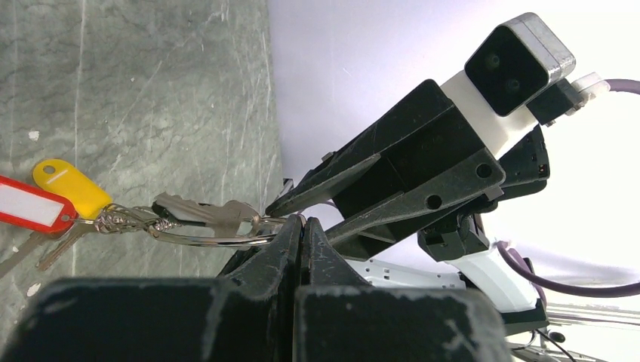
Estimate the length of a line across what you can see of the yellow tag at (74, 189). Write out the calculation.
True size ≈ 4.5 cm
Endpoints: (38, 163), (101, 208)
Apparent size = √((101 − 38)² + (208 − 163)²) = 77 px
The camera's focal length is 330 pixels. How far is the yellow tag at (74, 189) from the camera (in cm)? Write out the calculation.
Depth = focal length × true size ÷ apparent size = 330 × 4.5 ÷ 77 = 19.3 cm
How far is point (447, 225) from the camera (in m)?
0.299
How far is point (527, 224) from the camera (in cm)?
69.9
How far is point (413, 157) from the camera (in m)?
0.189
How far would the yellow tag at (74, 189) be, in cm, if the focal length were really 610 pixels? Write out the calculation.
Depth = focal length × true size ÷ apparent size = 610 × 4.5 ÷ 77 = 35.6 cm
